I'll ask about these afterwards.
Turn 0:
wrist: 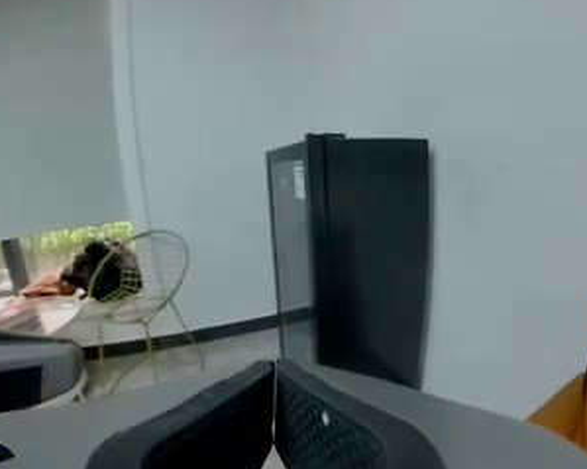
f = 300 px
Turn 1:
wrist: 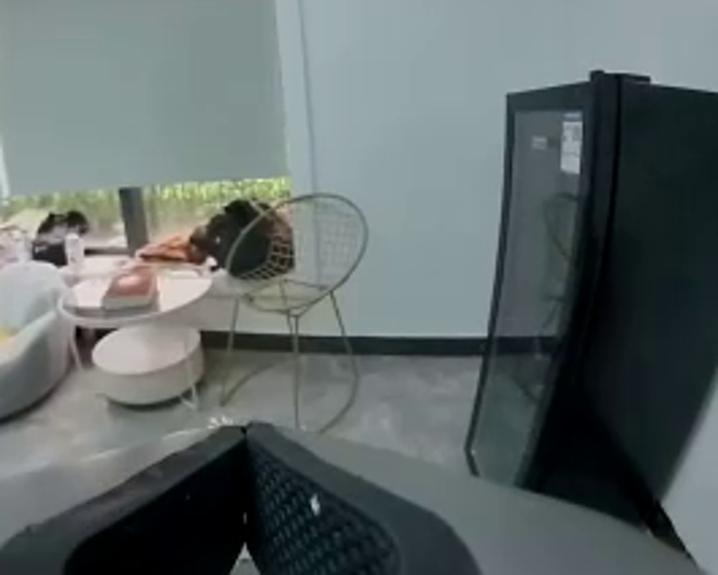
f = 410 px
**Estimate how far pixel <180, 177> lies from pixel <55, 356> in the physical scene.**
Around 3.2 feet

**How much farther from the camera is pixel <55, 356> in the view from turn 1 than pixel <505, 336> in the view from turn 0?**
2.2 feet

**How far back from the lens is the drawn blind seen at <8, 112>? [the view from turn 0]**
Around 4.0 feet

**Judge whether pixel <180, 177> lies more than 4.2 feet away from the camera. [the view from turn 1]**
Yes

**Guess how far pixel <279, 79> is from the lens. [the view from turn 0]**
Around 5.0 feet

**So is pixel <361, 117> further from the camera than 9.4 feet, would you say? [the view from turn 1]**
No

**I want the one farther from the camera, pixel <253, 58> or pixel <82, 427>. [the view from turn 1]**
Pixel <253, 58>

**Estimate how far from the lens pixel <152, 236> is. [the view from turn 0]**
Around 4.9 feet

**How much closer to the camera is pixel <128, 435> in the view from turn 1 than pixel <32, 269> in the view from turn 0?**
0.9 feet

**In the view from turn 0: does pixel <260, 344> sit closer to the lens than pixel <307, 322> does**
No

